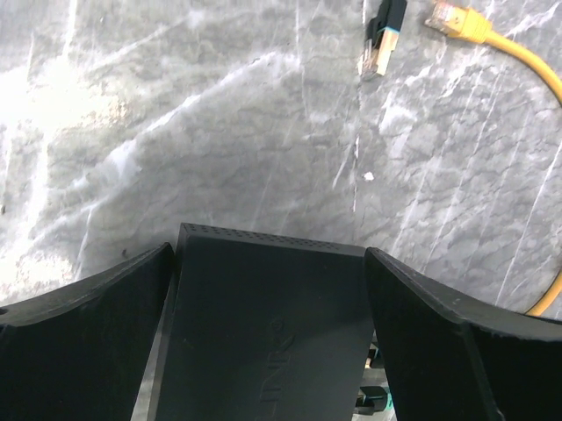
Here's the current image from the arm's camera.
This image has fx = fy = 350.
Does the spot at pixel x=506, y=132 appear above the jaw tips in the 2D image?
Yes.

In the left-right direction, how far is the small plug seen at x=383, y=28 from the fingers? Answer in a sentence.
Lining my fingers up with the small plug seen at x=383, y=28 takes a sideways move of 5.4 centimeters to the right.

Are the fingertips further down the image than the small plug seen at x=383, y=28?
Yes.

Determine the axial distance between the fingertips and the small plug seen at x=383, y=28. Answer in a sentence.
The remaining forward travel before the fingers are even with the small plug seen at x=383, y=28 is 9.1 centimeters.

